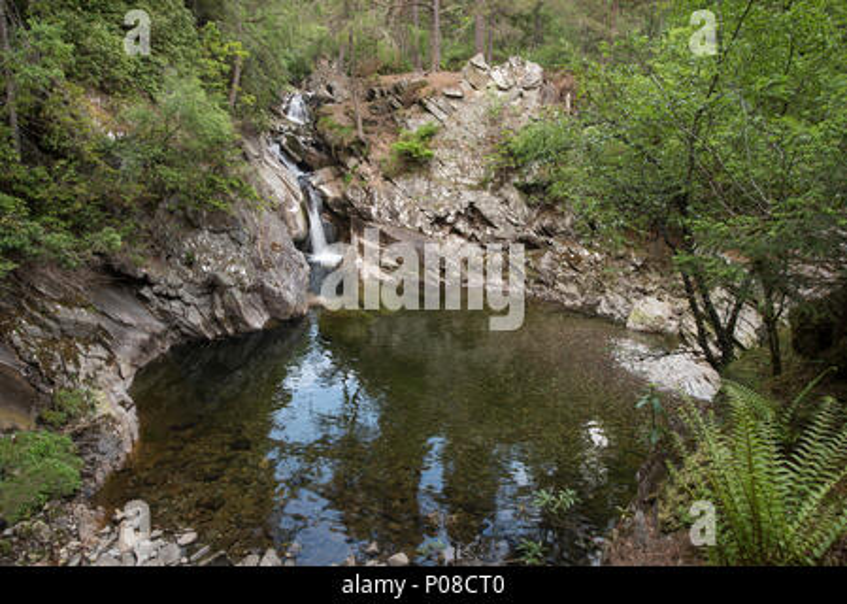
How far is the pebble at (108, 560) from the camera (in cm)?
519.9
